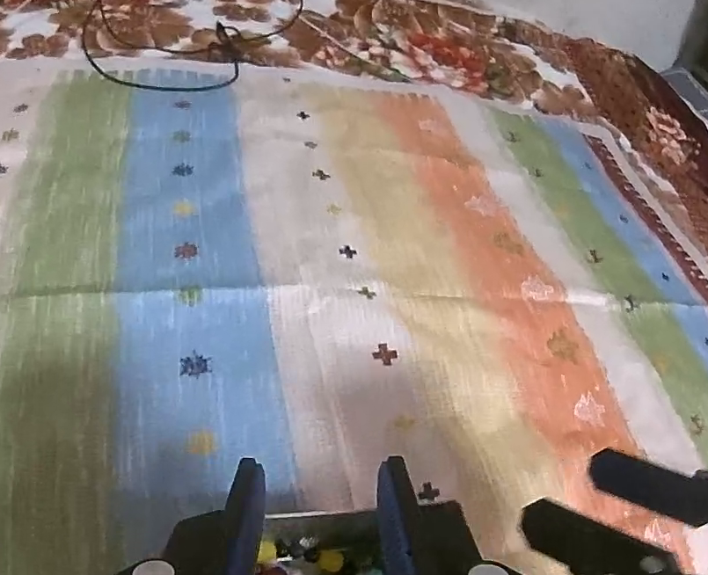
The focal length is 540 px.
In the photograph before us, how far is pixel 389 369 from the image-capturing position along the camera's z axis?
0.410 metres

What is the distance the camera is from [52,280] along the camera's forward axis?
37.6 centimetres

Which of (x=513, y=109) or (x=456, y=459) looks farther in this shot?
(x=513, y=109)

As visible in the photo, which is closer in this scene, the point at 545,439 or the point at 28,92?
the point at 545,439

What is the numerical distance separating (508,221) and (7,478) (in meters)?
0.557

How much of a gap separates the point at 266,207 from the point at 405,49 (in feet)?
1.650

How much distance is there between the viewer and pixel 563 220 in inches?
26.11

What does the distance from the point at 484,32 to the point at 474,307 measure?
28.52 inches

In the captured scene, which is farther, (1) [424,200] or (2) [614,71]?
(2) [614,71]

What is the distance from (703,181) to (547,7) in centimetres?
49.9

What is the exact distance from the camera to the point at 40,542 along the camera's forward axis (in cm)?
24.3

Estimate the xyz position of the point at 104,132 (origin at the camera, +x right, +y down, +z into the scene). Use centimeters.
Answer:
(-26.3, -17.2, 51.9)

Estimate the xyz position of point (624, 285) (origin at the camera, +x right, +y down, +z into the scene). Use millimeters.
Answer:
(333, -9, 607)

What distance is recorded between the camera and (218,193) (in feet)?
1.644

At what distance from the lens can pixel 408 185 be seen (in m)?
0.596

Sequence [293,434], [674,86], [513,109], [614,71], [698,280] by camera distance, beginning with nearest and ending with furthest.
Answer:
[293,434] < [698,280] < [513,109] < [614,71] < [674,86]

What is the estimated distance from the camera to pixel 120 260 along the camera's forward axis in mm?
410

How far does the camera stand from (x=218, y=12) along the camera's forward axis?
2.529 ft

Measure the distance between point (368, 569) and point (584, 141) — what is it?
82.5cm

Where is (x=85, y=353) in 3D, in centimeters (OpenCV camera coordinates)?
(-18.7, 4.3, 34.3)

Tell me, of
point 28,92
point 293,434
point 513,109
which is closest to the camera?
point 293,434

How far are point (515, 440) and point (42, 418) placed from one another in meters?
0.344

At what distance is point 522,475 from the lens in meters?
0.375
